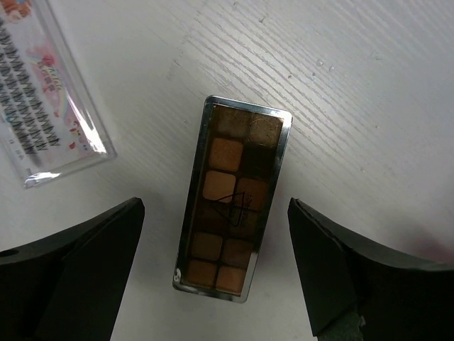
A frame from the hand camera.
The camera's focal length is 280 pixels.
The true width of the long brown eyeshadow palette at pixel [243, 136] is 2.1 inches.
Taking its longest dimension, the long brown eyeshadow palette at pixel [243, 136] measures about 5.1 inches.
